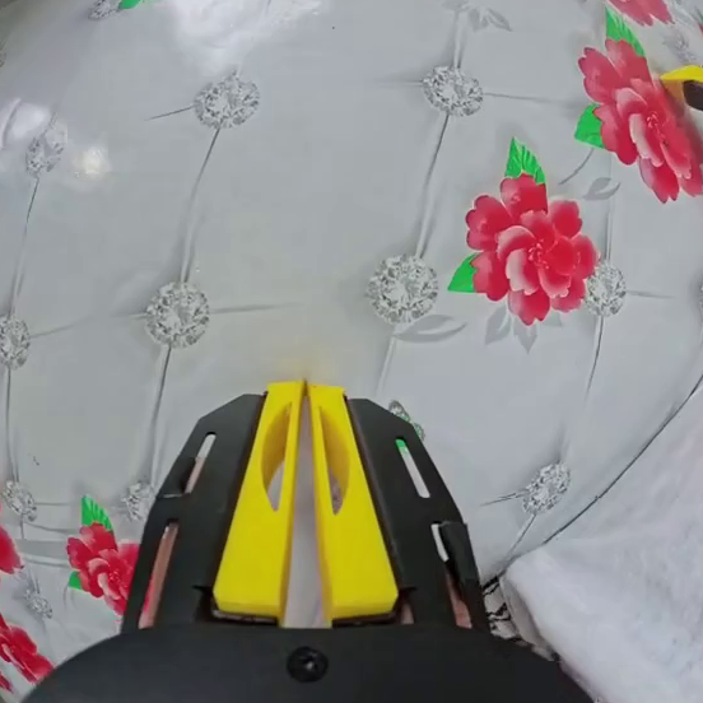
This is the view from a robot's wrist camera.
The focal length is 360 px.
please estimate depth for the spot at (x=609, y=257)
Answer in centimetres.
About 19.3 centimetres from the camera.

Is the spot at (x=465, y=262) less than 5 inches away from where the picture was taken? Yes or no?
No.

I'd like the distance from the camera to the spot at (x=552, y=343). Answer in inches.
The spot at (x=552, y=343) sits about 7.7 inches away.

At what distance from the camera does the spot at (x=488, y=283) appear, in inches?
That's 7.5 inches.

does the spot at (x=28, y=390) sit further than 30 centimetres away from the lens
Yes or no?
No.

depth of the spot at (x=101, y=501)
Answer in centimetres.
Looks like 18.6 centimetres.

